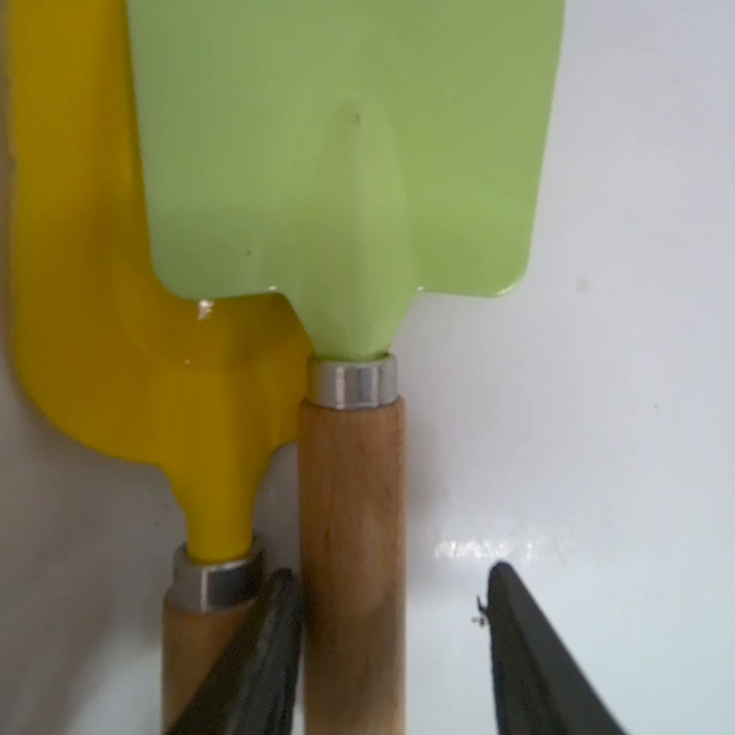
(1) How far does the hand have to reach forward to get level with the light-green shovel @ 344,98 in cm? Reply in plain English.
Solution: Around 2.4 centimeters forward.
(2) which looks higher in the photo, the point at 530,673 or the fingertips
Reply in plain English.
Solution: The fingertips are higher in the photo.
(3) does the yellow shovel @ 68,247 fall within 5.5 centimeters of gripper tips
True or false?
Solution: false
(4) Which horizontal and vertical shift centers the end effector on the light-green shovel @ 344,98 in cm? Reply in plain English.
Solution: That's 0.8 centimeters left and 8.2 centimeters up.
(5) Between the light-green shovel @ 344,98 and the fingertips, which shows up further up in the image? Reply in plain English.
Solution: In the image, the light-green shovel @ 344,98 appears further up.
